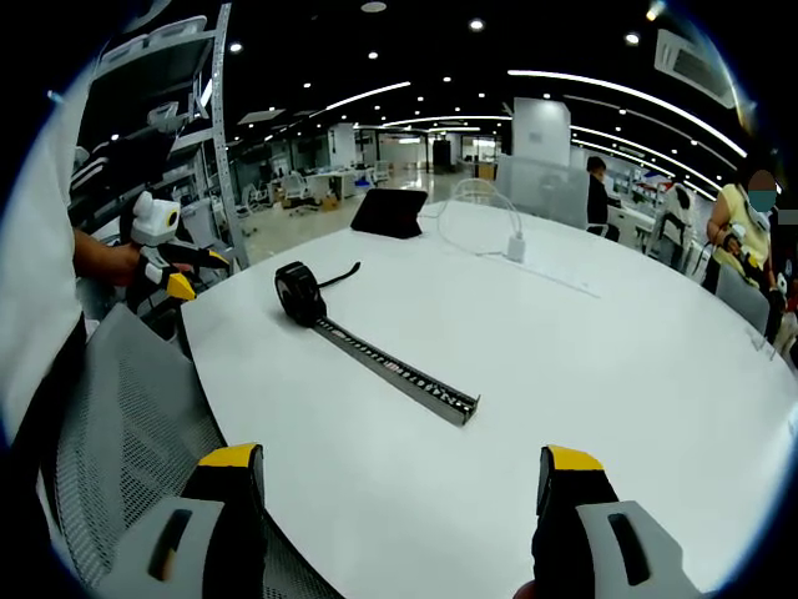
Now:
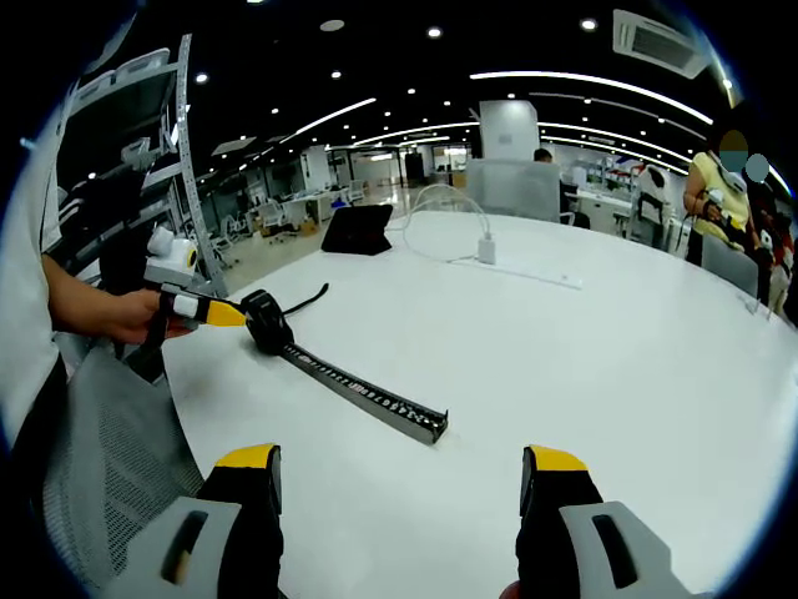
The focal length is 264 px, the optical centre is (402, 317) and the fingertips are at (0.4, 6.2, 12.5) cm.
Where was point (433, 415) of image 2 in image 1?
[465, 399]
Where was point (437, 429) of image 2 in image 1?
[468, 412]
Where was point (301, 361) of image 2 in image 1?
[334, 335]
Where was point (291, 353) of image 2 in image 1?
[323, 327]
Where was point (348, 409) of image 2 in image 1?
[380, 386]
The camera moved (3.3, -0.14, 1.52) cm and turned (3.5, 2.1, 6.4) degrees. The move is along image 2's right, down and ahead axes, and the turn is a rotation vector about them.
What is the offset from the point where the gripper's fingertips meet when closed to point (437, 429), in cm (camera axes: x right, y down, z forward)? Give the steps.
Same point in image 1: (468, 412)
Lens distortion: too large to triangulate
Depth by eye: about 21.1 cm
Right of the camera: about 3.0 cm
Down from the camera: about 9.6 cm
From the fingertips = (right, down, depth) - fingertips = (3.0, 9.6, 21.1) - (0.4, 6.2, 12.5) = (2.6, 3.4, 8.6) cm
Is that point where the fingertips would close? no
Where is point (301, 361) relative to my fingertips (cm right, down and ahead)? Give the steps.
Same point in image 1: (334, 335)
Lens distortion: too large to triangulate
Depth by eye: about 31.7 cm
Right of the camera: about -12.9 cm
Down from the camera: about 5.6 cm
From the fingertips = (right, down, depth) - fingertips = (-12.9, 5.6, 31.7) - (0.4, 6.2, 12.5) = (-13.3, -0.6, 19.2) cm
Is that point where the fingertips would close? no
